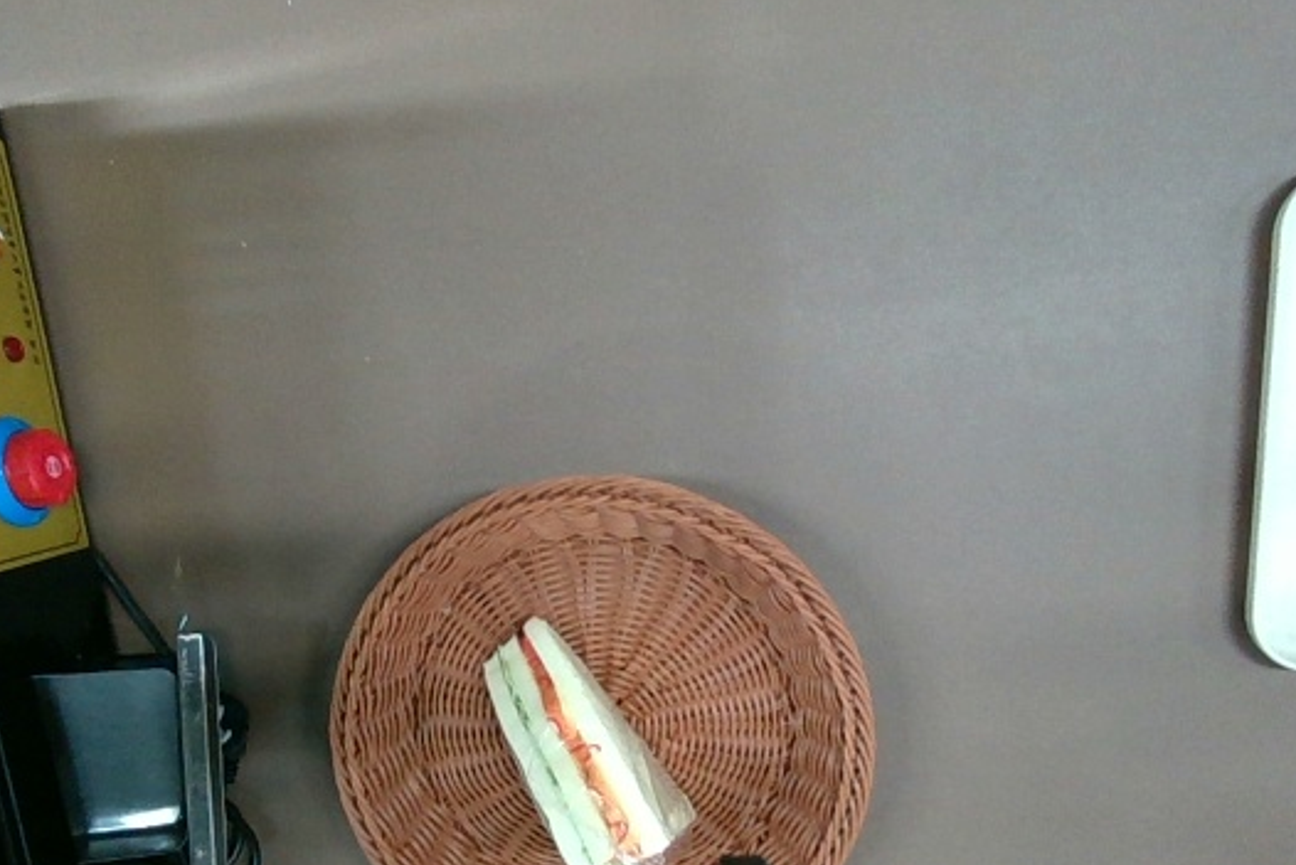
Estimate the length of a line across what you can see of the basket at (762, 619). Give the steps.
Actual span ≈ 29.0 cm
Edges: (373, 863), (829, 599)
Span in pixels = √((829 − 373)² + (863 − 599)²) = 527 px
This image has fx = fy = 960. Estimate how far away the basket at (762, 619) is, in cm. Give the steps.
Distance = focal length × actual span ÷ span in pixels = 960 × 29.0 ÷ 527 = 52.8 cm
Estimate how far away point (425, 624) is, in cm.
54.4
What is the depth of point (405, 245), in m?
0.530
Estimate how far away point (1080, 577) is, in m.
0.529
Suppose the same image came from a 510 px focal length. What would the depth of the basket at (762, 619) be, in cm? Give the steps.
Distance = focal length × actual span ÷ span in pixels = 510 × 29.0 ÷ 527 = 28.1 cm
